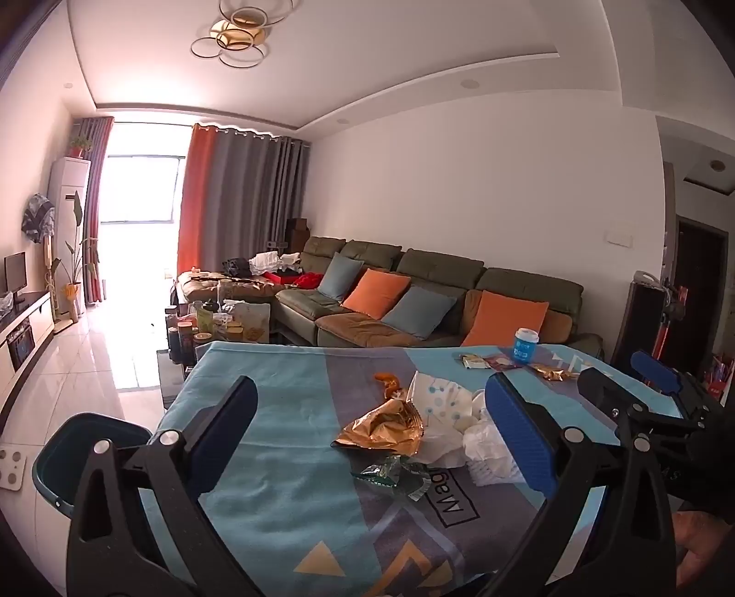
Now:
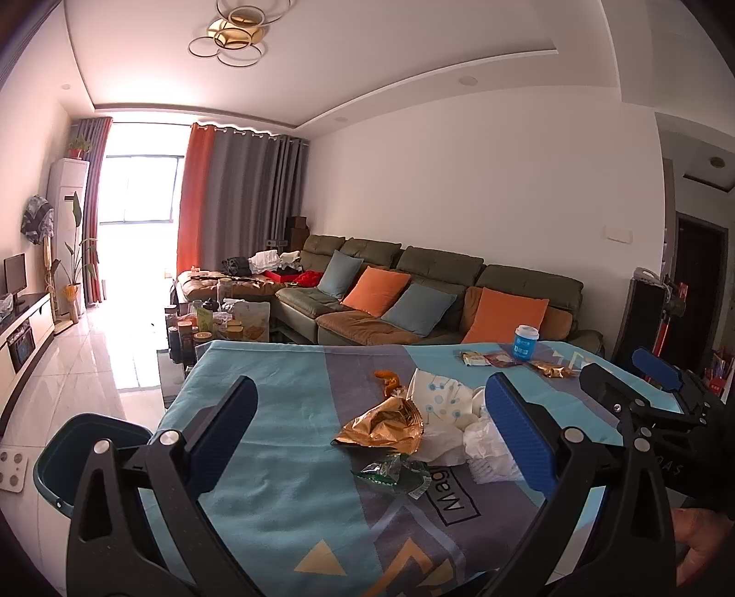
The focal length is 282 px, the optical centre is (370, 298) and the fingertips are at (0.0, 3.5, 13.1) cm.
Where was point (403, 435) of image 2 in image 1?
[403, 437]
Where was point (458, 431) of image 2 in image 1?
[458, 433]
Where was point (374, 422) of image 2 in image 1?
[374, 424]
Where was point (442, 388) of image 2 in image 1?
[442, 390]
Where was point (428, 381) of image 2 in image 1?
[428, 383]
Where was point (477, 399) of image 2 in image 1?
[477, 401]
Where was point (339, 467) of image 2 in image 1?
[339, 468]
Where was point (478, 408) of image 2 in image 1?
[478, 411]
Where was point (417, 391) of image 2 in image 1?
[417, 393]
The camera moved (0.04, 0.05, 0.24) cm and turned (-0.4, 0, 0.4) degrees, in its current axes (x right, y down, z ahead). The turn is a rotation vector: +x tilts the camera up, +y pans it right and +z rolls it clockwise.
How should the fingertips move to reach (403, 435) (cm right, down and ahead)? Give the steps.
In image 1: (403, 437)
Lens distortion: small
With the camera's turn undone = (403, 437) rotated by (0.4, 0, -0.4) degrees = (404, 434)
Parallax in x = 404 - 403 = 1 px, too small to triangulate
Depth by eye: about 25.8 cm
Right of the camera: about 3.3 cm
Down from the camera: about 13.8 cm
Offset = (right, down, depth) - fingertips = (3.3, 13.8, 25.8) - (0.0, 3.5, 13.1) = (3.3, 10.3, 12.7) cm
If I closed now, would that point be between the fingertips? no
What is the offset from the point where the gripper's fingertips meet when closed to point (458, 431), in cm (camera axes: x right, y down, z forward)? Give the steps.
In image 1: (458, 433)
Lens distortion: too large to triangulate
Depth by eye: about 26.3 cm
Right of the camera: about 9.3 cm
Down from the camera: about 14.0 cm
Offset = (right, down, depth) - fingertips = (9.3, 14.0, 26.3) - (0.0, 3.5, 13.1) = (9.3, 10.5, 13.2) cm
If I closed now, would that point be between the fingertips? no
